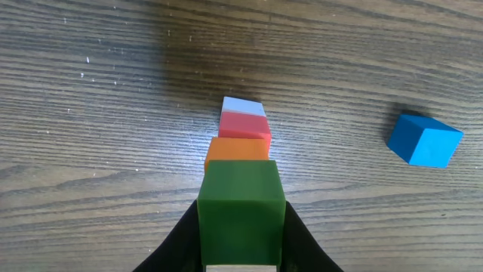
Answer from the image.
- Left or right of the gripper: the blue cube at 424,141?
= right
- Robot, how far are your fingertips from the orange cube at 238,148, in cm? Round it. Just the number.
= 3
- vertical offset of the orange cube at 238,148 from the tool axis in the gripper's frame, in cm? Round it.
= up by 2
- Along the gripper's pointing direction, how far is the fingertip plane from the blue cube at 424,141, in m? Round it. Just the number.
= 0.06
